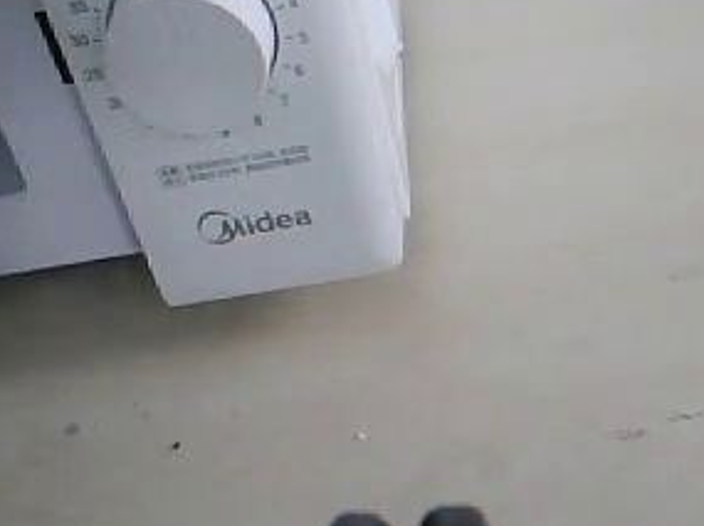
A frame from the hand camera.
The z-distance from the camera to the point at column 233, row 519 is 348 mm.
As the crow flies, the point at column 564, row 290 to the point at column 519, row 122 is 106 mm.
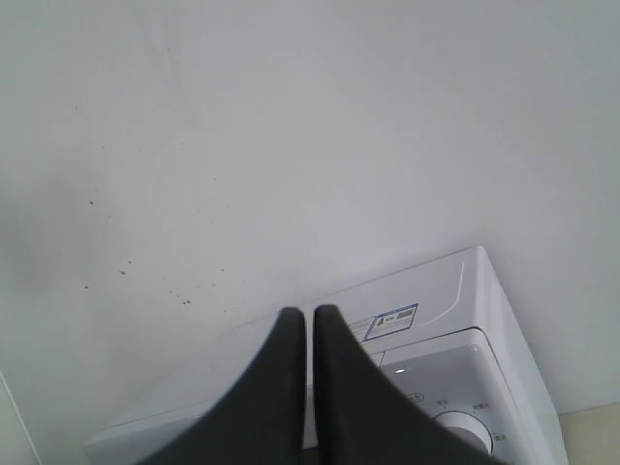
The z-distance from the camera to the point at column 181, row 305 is 805 mm.
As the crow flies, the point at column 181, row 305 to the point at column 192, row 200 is 184 mm.
